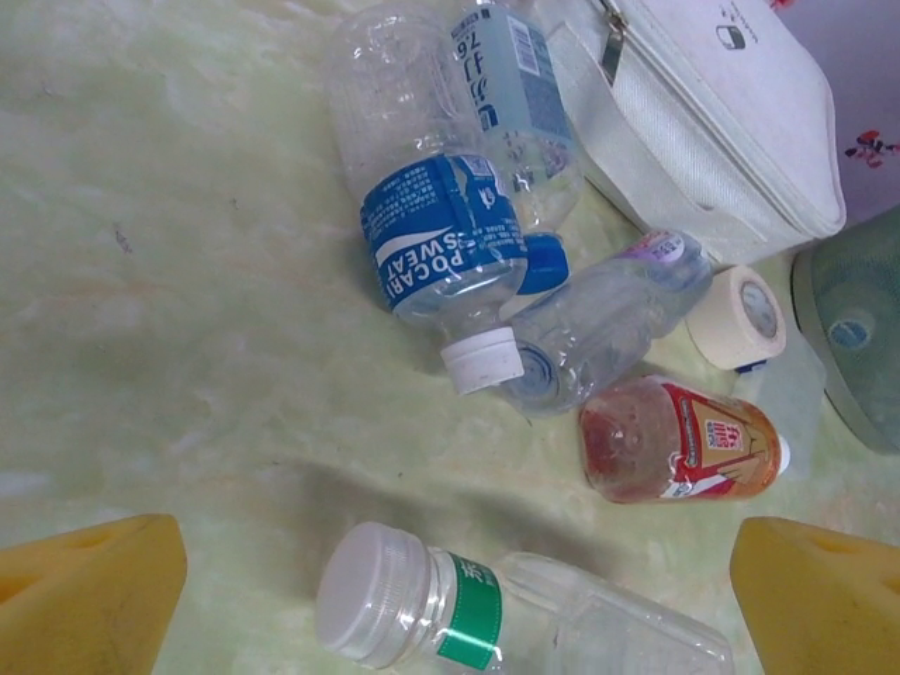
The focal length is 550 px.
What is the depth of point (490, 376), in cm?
21.6
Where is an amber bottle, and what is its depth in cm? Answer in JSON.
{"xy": [675, 442], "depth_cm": 24.5}
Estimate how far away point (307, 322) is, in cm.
22.5
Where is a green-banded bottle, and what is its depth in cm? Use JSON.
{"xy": [484, 626], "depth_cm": 17.0}
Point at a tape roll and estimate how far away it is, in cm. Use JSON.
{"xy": [740, 317], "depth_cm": 36.1}
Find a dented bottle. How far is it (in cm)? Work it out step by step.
Position in the image: (605, 317)
Opposite edges: (570, 279), (630, 369)
Apparent size = √((630 − 570)² + (369 − 279)²) = 108 px
Real size ≈ 5.1 cm
Depth = focal length × real size / apparent size = 550 × 5.1 / 108 = 26.0 cm
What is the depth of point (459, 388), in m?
0.223
